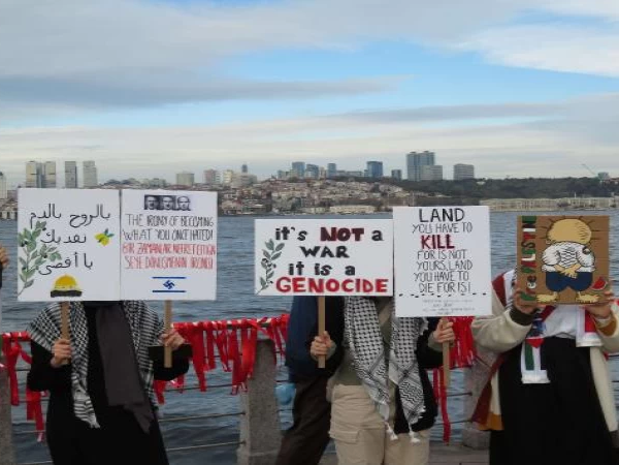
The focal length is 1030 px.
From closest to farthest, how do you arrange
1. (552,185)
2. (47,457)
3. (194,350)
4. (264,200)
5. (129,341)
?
(129,341) → (194,350) → (47,457) → (552,185) → (264,200)

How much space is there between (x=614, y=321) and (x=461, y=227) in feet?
3.20

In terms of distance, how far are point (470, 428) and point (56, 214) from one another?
180 inches

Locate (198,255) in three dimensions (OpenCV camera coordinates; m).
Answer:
(-0.62, 0.13, 5.70)

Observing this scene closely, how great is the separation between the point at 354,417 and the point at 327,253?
93 cm

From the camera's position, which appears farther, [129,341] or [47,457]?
[47,457]

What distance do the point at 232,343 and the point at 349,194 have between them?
2472 centimetres

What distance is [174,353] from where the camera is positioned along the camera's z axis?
5.56m

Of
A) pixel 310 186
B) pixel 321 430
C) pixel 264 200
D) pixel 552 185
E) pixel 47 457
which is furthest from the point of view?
pixel 310 186

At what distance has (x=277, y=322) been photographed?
8.18 meters

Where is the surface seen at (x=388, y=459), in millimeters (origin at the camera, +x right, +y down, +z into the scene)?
(436, 1252, 5668)

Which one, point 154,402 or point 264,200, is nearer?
point 154,402

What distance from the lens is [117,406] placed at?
538 cm

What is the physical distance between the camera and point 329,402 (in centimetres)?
663

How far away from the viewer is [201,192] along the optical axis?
5.76m

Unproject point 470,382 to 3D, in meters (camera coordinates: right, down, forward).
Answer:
(1.37, 1.27, 8.69)

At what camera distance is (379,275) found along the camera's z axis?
574 centimetres

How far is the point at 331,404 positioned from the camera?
625 centimetres

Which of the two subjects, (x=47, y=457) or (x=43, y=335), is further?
(x=47, y=457)

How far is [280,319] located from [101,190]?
117 inches

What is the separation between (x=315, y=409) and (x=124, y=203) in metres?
2.08

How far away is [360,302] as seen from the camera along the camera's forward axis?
5746 millimetres

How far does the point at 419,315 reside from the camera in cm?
564
